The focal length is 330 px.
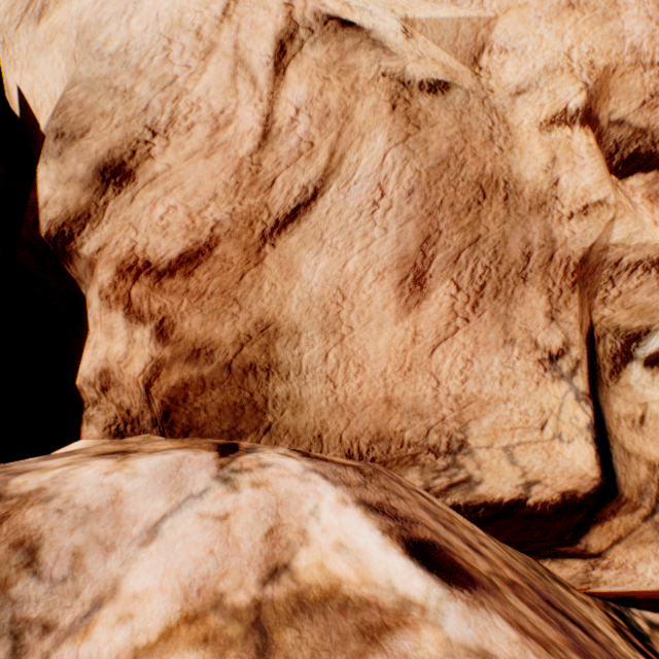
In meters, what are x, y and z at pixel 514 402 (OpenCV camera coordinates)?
(1.70, 0.67, 3.03)

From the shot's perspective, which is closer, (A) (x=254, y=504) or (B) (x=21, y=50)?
(A) (x=254, y=504)

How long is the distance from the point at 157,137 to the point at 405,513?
380cm

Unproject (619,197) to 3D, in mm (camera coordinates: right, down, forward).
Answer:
(3252, -1485, 3697)

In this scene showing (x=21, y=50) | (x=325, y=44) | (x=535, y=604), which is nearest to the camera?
(x=535, y=604)

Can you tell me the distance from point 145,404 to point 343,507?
2120 millimetres

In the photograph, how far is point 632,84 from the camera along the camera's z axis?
3.73 m

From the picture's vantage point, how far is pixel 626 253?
357cm

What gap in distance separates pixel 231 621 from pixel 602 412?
12.7 ft

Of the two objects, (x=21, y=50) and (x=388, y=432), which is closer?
(x=388, y=432)

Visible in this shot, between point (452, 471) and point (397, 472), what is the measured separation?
530mm

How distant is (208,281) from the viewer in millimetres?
2988

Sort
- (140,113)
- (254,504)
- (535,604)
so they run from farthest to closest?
1. (140,113)
2. (535,604)
3. (254,504)

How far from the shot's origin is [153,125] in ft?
9.72

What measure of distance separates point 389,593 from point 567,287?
3.15 metres

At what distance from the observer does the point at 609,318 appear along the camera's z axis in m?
3.70

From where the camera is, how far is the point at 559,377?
10.5 ft

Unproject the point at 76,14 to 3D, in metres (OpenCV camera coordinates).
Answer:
(-2.56, -3.19, 3.34)

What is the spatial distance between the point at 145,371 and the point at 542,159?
4486 mm

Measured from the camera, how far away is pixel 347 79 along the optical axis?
110 inches

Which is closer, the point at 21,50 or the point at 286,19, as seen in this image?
the point at 286,19

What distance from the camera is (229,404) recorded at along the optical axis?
10.5 feet

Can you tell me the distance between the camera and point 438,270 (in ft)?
9.69
